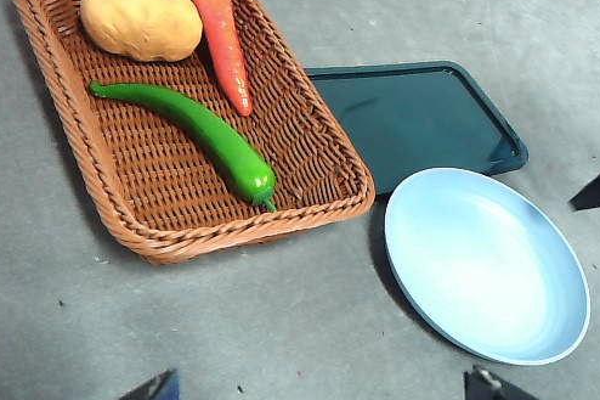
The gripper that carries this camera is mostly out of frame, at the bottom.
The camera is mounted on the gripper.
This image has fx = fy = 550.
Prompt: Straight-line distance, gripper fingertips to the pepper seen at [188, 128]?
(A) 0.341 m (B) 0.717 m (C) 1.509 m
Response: (A)

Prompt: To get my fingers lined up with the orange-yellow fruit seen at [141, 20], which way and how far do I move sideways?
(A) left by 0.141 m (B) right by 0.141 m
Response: (A)

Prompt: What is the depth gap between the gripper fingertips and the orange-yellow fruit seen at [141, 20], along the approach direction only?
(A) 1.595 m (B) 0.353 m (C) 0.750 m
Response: (B)

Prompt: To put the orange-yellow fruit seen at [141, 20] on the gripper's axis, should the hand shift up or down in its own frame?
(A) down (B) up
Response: (B)

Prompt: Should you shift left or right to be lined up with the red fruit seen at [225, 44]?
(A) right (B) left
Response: (B)

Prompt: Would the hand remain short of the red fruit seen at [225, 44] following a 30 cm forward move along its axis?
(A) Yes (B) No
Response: (A)

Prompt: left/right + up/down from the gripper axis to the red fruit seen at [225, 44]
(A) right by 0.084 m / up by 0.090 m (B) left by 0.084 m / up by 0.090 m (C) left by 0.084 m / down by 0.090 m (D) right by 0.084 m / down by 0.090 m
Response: (B)

